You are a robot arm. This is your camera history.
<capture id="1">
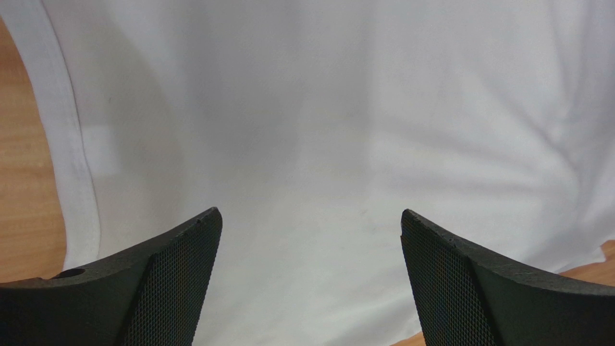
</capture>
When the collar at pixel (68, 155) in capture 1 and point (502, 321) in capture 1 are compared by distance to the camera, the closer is point (502, 321) in capture 1.
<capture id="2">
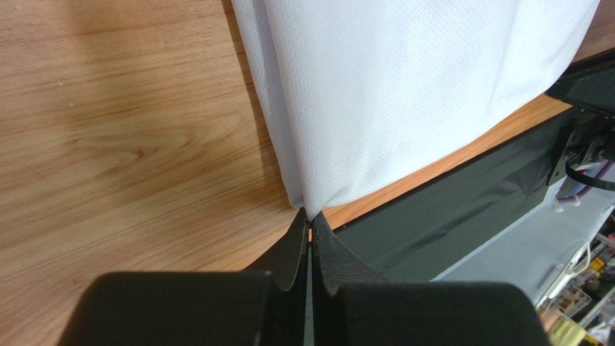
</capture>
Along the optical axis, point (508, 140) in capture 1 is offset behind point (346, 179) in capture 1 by 58 mm.
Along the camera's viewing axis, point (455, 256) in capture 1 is 91 mm out.
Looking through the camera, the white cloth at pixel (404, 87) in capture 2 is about 143 mm away.
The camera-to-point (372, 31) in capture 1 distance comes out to 203 mm.
